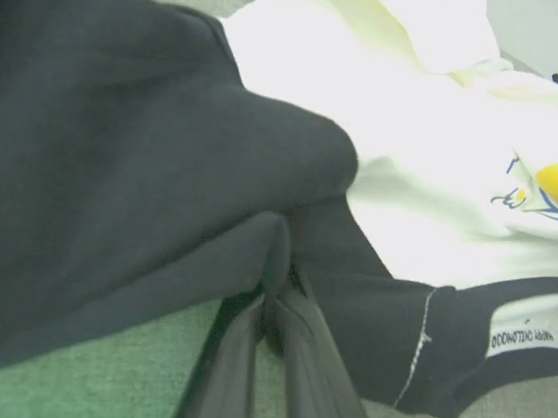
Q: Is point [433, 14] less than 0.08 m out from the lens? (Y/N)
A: N.
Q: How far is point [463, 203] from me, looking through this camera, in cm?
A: 14.4
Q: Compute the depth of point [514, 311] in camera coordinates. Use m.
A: 0.147
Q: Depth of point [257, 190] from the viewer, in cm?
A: 11.3
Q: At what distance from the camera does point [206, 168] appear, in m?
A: 0.103
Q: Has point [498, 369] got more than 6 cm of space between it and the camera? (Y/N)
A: Y.
